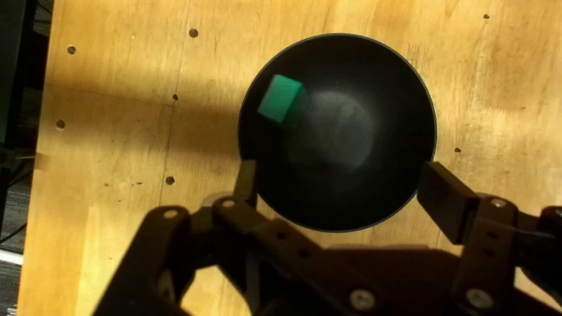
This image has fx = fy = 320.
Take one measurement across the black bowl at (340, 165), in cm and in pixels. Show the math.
True size: about 16.7 cm
Opposite edges: (295, 43), (381, 221)
Size in the image = sqrt((381 - 295)^2 + (221 - 43)^2) = 198 px
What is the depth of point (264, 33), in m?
0.347
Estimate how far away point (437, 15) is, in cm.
34.1
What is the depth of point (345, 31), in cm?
34.6
